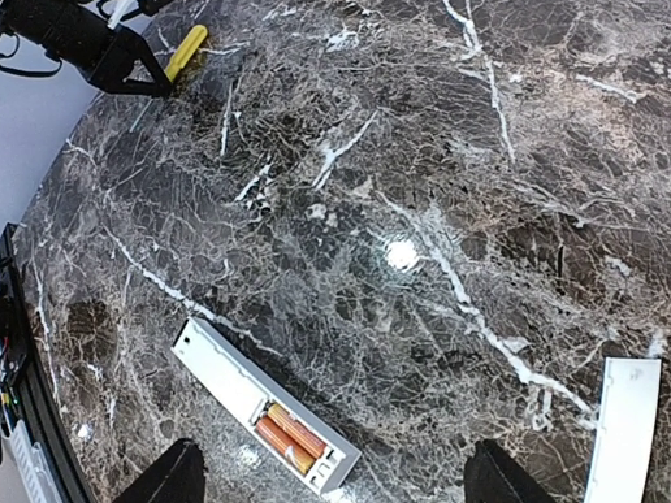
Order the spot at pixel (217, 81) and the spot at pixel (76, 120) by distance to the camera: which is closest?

spot at pixel (217, 81)

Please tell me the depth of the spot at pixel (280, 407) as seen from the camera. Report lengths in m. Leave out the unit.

0.244

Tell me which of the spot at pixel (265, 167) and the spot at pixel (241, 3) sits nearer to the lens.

spot at pixel (265, 167)

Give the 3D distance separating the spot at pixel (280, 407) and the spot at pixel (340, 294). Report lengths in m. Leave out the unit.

0.078

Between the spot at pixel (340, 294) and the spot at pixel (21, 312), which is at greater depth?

spot at pixel (21, 312)

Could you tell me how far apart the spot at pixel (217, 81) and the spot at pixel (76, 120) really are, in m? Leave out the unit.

0.342

